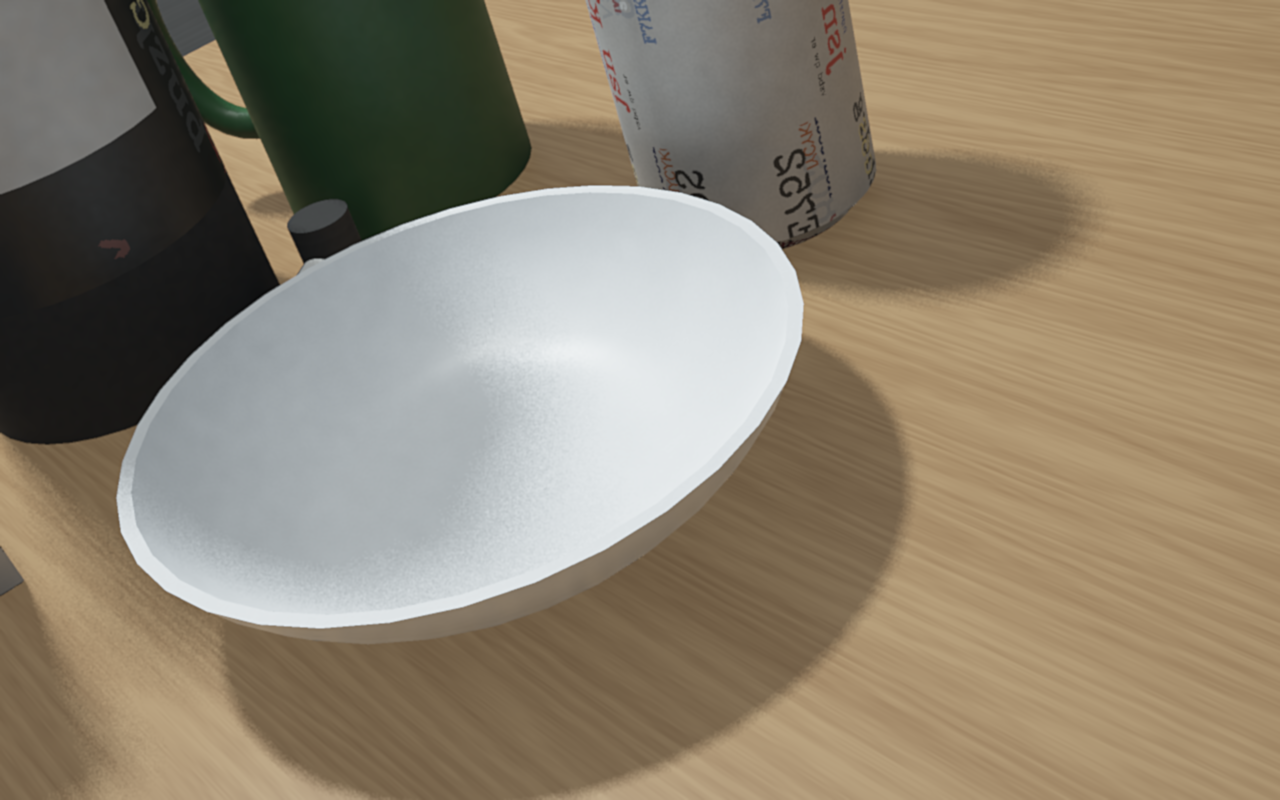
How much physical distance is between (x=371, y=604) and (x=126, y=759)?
54mm

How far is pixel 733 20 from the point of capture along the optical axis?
1.051ft

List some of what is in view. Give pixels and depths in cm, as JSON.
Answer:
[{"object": "cap", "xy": [323, 230], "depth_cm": 39.7}]

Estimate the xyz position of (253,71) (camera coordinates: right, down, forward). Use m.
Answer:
(-0.108, -0.092, 0.397)

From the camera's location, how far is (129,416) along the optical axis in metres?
0.370

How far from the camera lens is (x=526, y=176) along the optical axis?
43.3cm

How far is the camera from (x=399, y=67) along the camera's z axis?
1.289 ft

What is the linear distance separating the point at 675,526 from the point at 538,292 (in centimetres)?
11.0

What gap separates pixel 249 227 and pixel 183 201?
34 millimetres

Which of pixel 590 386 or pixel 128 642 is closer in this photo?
pixel 128 642

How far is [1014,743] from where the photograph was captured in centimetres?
22.5

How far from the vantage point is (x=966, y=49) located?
16.84 inches

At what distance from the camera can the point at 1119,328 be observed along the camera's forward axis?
30.2 cm

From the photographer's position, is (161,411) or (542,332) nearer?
(161,411)

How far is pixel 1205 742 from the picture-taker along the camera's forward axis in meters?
0.217

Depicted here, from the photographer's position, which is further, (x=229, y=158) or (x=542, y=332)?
(x=229, y=158)

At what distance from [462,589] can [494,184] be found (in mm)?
176

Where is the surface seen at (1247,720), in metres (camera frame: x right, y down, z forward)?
(0.093, 0.049, 0.218)
